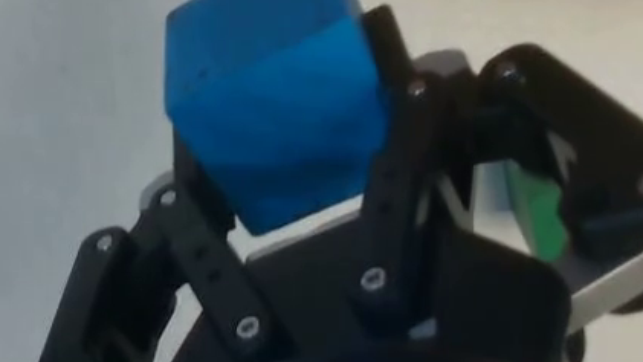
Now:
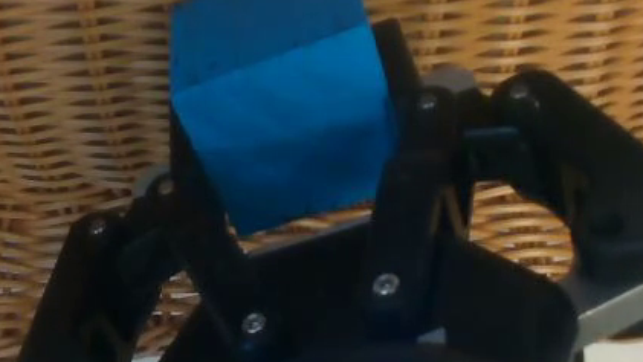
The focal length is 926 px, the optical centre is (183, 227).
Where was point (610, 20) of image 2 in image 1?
out of view
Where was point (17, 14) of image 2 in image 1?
out of view
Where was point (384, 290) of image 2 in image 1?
moved
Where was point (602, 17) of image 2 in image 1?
out of view
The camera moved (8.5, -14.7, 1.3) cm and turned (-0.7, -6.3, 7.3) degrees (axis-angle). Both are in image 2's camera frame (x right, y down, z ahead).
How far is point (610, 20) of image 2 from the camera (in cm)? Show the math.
Match in image 1: out of view, so can't triangulate
Estimated depth ≈ 27.3 cm
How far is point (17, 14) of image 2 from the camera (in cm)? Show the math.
Match in image 1: out of view, so can't triangulate
Estimated depth ≈ 27.2 cm
